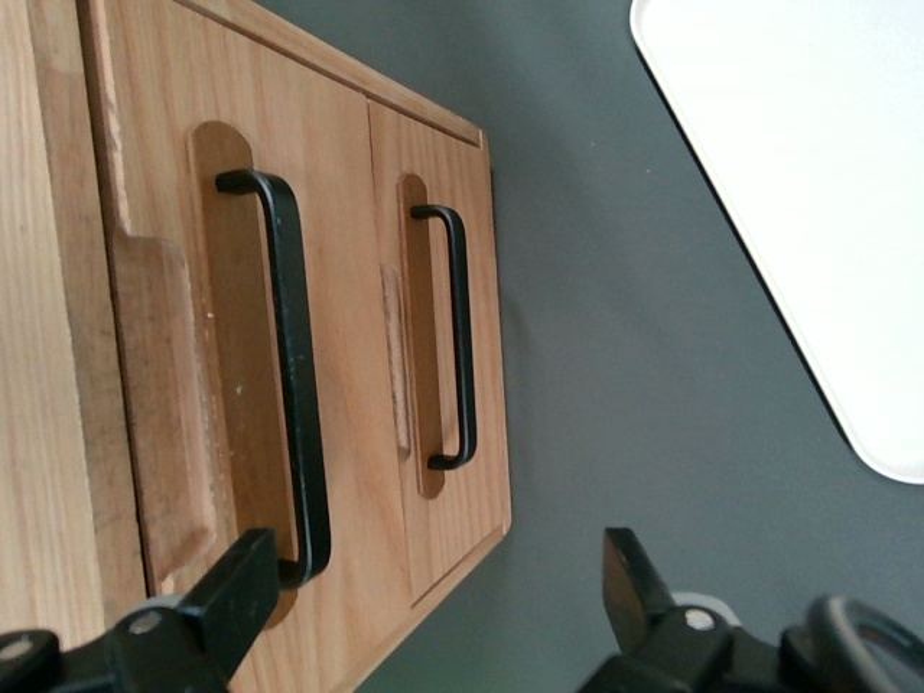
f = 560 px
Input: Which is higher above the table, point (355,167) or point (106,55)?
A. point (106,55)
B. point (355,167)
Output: A. point (106,55)
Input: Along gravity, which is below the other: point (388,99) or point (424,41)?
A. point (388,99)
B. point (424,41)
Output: B. point (424,41)
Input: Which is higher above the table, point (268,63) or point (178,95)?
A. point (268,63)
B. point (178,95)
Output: B. point (178,95)
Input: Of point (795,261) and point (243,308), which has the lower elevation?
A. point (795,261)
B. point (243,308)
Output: A. point (795,261)
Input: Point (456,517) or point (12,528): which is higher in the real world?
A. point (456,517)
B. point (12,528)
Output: B. point (12,528)
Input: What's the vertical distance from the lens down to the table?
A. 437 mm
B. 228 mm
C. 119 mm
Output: A. 437 mm
